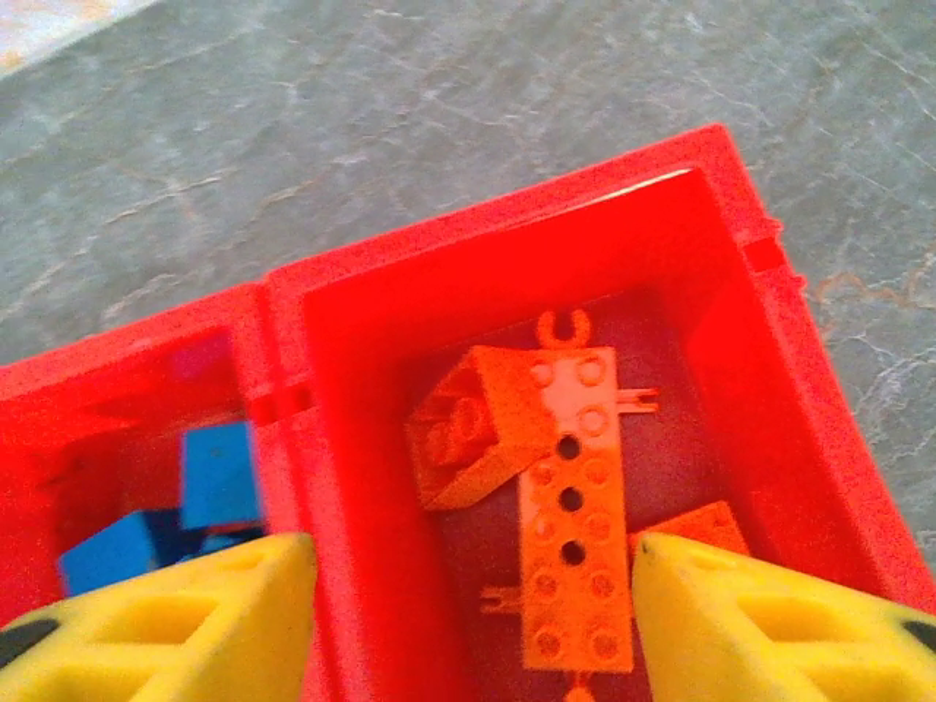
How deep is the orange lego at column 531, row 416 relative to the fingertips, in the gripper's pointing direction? I'd say 2.7in.
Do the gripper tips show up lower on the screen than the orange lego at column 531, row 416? Yes.
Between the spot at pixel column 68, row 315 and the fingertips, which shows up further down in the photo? In the photo, the fingertips appear further down.
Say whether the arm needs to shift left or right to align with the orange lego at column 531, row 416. Right.
